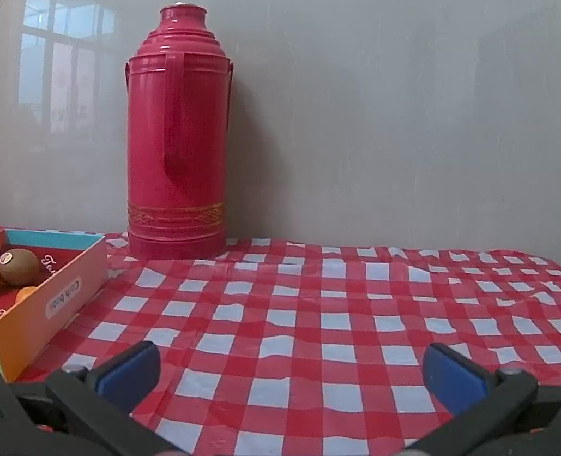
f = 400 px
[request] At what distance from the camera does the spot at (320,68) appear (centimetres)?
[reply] I'd say 62.3 centimetres.
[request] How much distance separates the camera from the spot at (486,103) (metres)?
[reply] Its depth is about 0.612 metres.
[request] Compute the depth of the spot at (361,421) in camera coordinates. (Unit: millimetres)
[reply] That's 261 millimetres.
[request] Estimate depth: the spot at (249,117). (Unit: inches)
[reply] 25.5 inches or so.
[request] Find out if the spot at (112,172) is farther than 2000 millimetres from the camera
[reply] no
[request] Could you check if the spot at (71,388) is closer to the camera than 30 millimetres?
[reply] no
